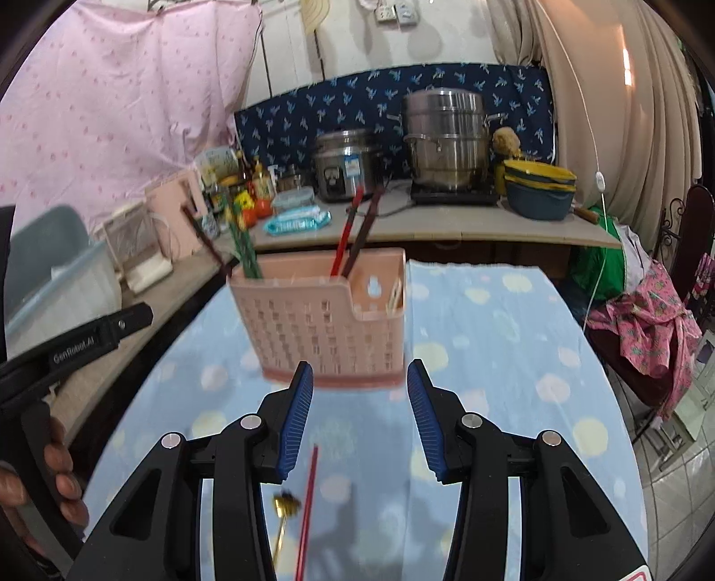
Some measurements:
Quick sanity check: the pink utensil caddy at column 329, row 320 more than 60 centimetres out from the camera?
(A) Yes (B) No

B

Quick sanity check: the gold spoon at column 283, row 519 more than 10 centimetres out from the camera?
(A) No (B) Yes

B

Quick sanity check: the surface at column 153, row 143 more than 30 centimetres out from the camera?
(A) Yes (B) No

A

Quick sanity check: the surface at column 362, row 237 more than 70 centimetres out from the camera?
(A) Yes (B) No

B

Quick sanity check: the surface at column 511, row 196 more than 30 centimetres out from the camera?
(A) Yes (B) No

A

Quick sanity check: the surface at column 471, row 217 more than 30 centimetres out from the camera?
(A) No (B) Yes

B

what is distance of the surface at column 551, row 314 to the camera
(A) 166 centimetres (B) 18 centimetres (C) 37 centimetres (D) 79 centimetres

C

